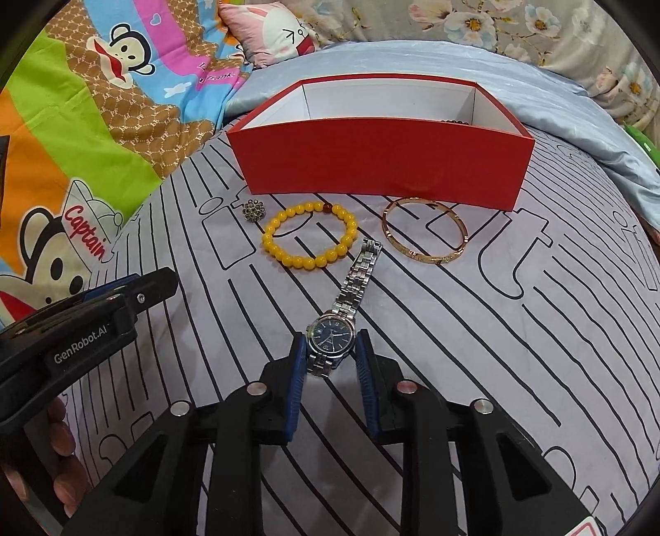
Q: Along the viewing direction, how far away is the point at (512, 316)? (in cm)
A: 12
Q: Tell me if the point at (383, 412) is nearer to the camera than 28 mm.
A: no
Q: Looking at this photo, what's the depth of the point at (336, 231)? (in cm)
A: 17
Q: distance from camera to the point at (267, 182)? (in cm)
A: 20
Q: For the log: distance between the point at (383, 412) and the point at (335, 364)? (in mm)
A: 53
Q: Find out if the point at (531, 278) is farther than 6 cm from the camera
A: yes
